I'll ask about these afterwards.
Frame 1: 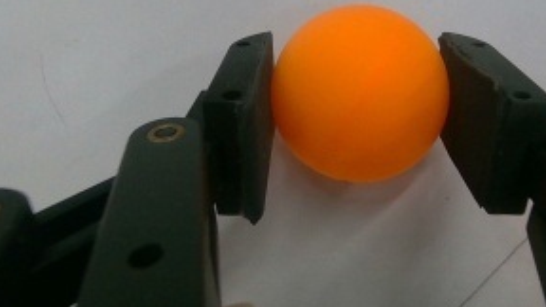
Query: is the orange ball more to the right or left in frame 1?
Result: right
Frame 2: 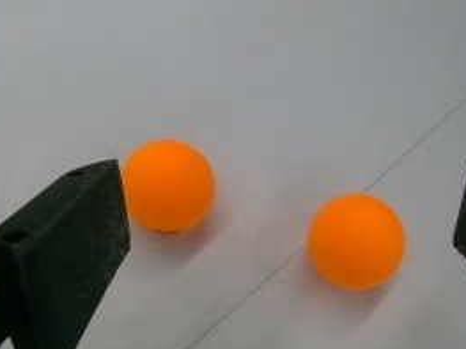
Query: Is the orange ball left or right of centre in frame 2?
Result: right
